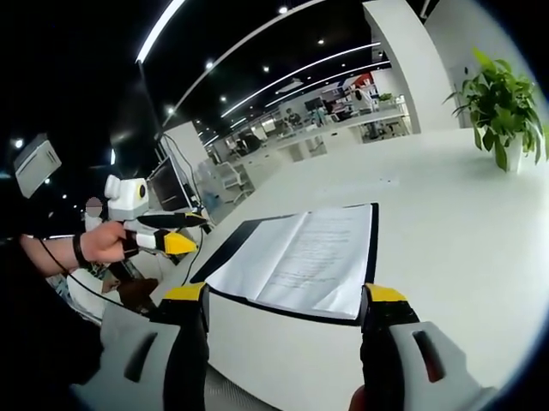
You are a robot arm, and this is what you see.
In this image, the depth of pixel (x=392, y=199) is roughly 40.6 cm.
Between pixel (x=329, y=126) and pixel (x=404, y=82), the one more in the foreground is pixel (x=404, y=82).
The camera is separated from pixel (x=436, y=213) by 28.3 cm.
In the real scene, pixel (x=292, y=347) and pixel (x=291, y=313) are separated by 6.3 cm, point to point.
Pixel (x=292, y=347) and pixel (x=291, y=313) differ in depth, and the closer of them is pixel (x=292, y=347).
